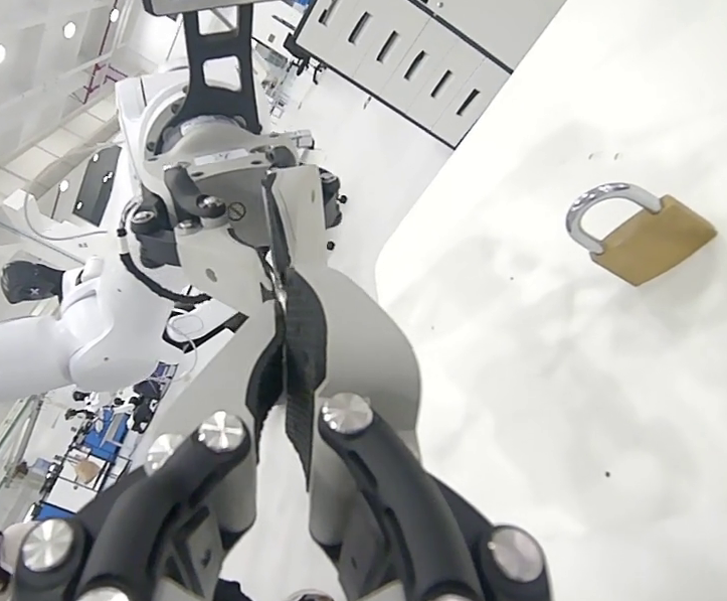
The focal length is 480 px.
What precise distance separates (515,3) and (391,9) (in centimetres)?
41.3

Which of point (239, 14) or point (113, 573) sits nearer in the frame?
point (113, 573)

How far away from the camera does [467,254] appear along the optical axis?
443 millimetres

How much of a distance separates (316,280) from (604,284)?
0.774 feet

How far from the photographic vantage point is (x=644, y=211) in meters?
0.256

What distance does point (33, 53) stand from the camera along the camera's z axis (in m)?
4.489

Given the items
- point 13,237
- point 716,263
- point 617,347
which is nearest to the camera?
point 716,263

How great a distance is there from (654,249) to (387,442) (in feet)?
0.750

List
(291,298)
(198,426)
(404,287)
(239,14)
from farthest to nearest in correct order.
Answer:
1. (404,287)
2. (239,14)
3. (291,298)
4. (198,426)

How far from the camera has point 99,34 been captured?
5.239m

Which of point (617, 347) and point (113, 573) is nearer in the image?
point (113, 573)

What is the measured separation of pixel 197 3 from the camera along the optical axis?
0.582ft

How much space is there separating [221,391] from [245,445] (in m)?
0.017

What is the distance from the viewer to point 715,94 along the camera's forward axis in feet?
0.957

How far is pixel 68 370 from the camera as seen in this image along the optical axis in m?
0.475

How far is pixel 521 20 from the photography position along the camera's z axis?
1784mm

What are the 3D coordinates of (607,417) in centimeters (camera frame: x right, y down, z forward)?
(11.9, 5.7, 26.0)

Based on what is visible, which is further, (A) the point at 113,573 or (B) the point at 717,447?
(B) the point at 717,447

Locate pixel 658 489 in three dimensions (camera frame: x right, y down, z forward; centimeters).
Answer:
(12.3, 7.9, 22.3)

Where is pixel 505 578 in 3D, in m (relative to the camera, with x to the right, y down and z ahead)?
(0.019, 0.038, 0.069)

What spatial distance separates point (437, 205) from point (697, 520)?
382 millimetres

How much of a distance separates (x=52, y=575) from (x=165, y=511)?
0.018 metres

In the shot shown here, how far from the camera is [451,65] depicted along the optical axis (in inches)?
73.23
